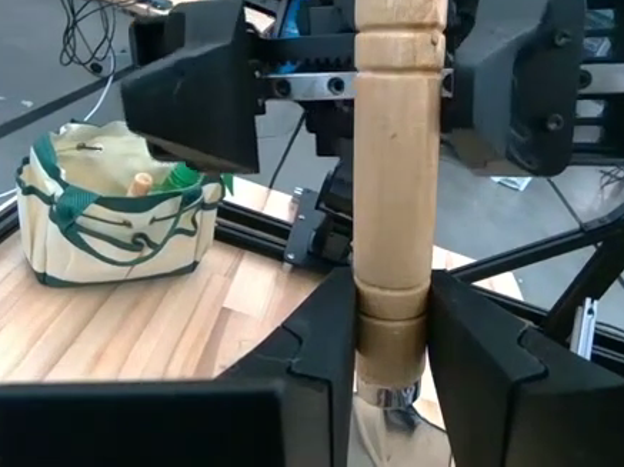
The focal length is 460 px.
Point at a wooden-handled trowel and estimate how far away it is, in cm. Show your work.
Pixel: (399, 167)
Edges: (353, 178), (435, 180)
Apparent size = sqrt((435 - 353)^2 + (180 - 178)^2) = 82 px
True size: about 1.6 cm
Depth = focal length * true size / apparent size = 460 * 1.6 / 82 = 9.0 cm
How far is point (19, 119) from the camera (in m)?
2.176
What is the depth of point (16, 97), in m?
2.323
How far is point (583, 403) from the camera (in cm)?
4.3
